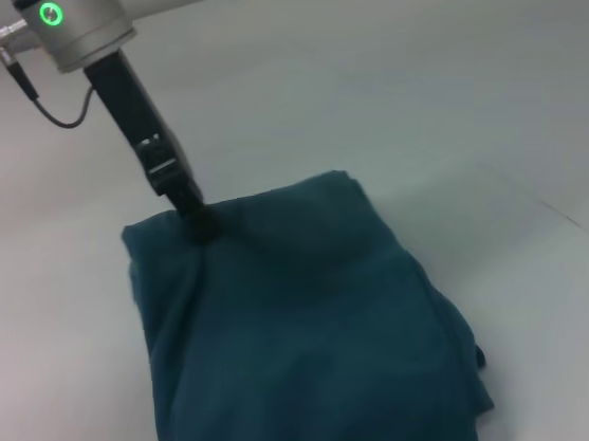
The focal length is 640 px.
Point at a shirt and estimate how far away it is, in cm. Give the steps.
Location: (308, 351)
Edges: (151, 372), (464, 319)
Span in pixels = √((464 − 151)² + (372 − 319)²) = 317 px
Actual span ≈ 21.5 cm
Depth = focal length × actual span ÷ span in pixels = 640 × 21.5 ÷ 317 = 43.4 cm
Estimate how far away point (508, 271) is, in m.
0.51
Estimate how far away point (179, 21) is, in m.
0.84
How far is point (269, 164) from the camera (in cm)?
61.0
